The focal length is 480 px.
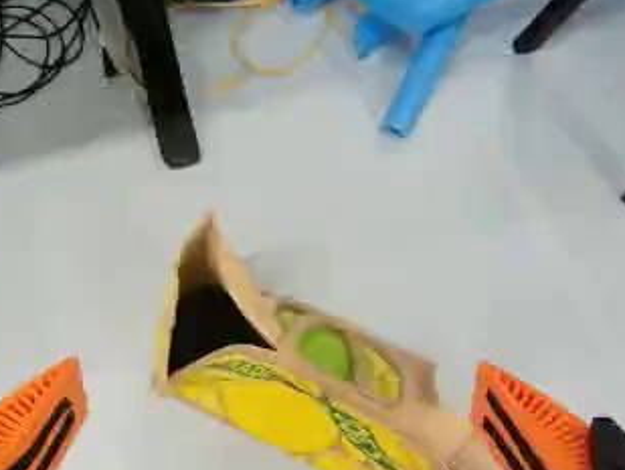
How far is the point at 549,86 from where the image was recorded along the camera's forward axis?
1.02 m

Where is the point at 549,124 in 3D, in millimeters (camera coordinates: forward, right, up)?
(992, 461, 212)

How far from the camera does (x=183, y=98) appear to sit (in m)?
0.89

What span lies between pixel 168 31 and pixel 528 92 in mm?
711

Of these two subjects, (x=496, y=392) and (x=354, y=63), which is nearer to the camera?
(x=496, y=392)

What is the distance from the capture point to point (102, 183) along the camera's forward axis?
0.89 m

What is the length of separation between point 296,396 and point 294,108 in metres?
0.57

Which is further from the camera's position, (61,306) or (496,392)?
(61,306)

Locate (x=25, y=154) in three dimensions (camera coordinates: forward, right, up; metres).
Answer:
(0.897, -0.549, 0.151)

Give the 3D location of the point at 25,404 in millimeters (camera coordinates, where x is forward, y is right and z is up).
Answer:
(136, -86, -51)

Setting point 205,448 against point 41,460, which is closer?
point 41,460

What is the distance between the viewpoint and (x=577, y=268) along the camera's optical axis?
35.67 inches

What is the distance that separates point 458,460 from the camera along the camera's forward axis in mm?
526

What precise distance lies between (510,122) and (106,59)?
2.641ft

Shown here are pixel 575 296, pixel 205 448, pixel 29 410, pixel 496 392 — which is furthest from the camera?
pixel 575 296

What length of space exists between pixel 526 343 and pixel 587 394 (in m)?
0.13

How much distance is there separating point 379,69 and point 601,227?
51.7 centimetres

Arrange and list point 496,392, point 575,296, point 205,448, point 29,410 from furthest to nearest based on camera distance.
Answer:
point 575,296 → point 205,448 → point 496,392 → point 29,410

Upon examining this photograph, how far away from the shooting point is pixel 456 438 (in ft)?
1.74

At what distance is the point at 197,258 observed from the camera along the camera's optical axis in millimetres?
561

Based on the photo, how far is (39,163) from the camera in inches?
35.20

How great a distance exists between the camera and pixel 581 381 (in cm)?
84.4

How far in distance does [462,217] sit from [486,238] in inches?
2.24
